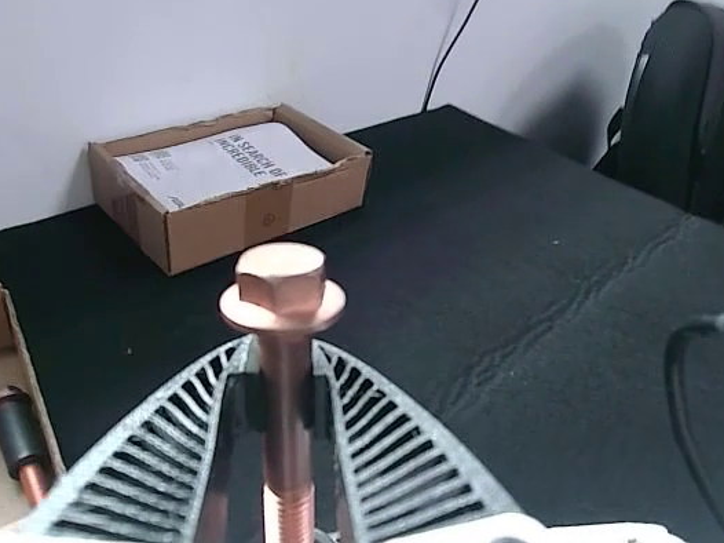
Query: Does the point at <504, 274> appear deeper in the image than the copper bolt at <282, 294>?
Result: yes
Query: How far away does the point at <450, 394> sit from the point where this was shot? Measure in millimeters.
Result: 407
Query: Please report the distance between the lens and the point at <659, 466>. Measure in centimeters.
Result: 39.3
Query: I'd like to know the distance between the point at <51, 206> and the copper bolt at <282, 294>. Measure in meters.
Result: 0.424
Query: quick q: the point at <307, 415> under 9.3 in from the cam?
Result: yes
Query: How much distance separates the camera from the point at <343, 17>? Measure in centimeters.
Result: 59.6
